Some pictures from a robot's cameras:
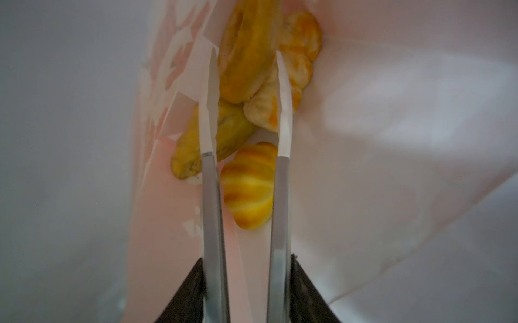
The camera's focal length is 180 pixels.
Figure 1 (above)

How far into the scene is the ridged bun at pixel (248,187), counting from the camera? Somewhere near 16.6 cm.
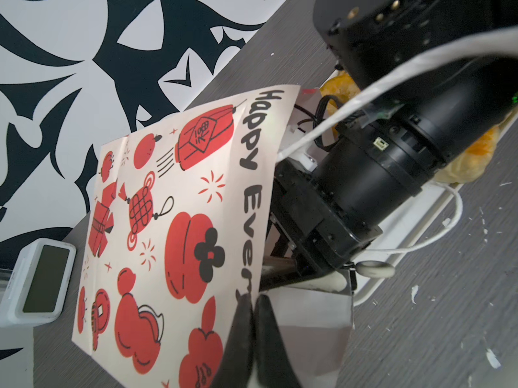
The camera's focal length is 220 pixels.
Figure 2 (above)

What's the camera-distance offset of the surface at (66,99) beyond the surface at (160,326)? 26.5 cm.
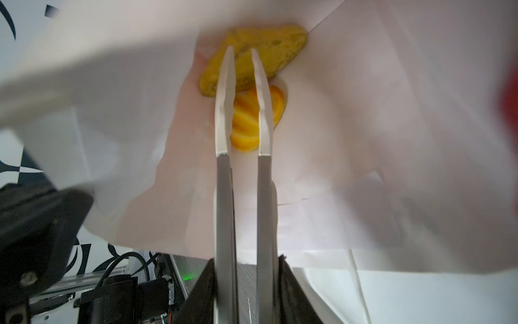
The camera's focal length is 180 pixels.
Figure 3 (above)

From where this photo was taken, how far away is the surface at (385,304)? Around 14.6 cm.
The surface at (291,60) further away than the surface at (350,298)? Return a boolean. true
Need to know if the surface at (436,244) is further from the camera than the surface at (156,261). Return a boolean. false
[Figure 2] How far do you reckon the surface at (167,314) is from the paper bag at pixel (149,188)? Around 9.7 cm.
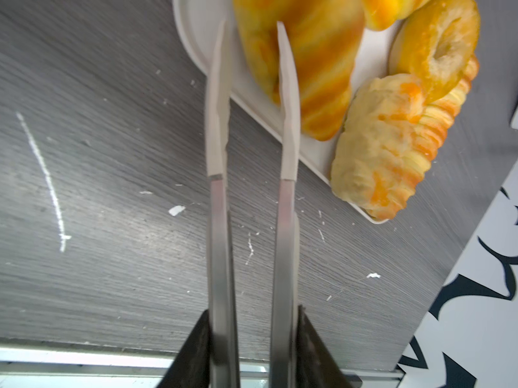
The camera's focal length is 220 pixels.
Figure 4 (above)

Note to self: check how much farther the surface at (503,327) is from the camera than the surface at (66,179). Close to 31.9 cm.
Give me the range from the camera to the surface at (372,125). It's 18.5 cm away.
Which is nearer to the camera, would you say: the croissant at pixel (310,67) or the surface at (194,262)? The croissant at pixel (310,67) is closer.
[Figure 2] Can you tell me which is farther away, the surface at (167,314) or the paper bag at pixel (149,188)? The paper bag at pixel (149,188) is deeper.
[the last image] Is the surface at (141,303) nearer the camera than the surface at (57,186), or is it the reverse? The surface at (57,186) is the nearer one.
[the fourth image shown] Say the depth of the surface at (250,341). 24.3 cm, roughly.
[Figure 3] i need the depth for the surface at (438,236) About 13.0 cm from the camera.
